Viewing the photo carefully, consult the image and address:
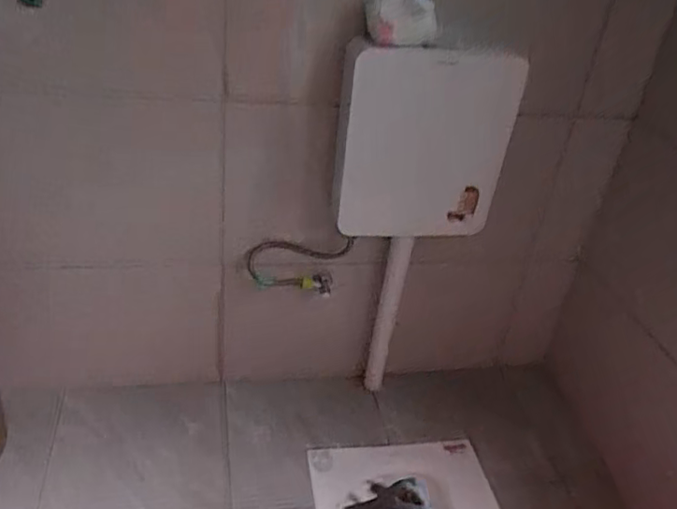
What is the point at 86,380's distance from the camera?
5.329 feet

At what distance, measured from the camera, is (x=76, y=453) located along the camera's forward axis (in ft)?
4.80

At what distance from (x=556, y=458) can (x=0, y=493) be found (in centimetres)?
127.0

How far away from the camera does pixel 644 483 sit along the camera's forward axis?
1398 mm

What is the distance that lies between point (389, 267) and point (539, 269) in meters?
0.45

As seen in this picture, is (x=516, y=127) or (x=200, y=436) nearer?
(x=516, y=127)

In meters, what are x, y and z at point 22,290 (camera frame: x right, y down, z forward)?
(-0.802, 0.092, 1.591)

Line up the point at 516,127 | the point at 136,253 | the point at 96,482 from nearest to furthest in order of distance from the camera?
1. the point at 516,127
2. the point at 96,482
3. the point at 136,253

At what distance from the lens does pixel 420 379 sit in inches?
66.55

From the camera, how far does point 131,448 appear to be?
4.908ft

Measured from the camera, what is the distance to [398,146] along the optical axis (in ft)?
4.34

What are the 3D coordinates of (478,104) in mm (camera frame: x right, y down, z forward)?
(279, -299, 1248)

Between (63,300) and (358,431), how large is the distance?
0.82 meters

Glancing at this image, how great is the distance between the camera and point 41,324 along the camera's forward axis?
5.259ft

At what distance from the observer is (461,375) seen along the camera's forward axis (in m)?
1.67

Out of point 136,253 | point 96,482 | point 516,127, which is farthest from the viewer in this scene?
point 136,253

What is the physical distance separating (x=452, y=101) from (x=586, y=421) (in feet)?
2.72

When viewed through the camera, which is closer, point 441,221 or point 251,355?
point 441,221

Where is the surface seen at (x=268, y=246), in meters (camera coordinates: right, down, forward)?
(-0.164, -0.019, 1.476)

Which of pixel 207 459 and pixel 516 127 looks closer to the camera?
pixel 516 127

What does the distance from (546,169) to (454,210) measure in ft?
0.82

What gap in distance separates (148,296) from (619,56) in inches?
47.70

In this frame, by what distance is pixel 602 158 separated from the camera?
56.52 inches
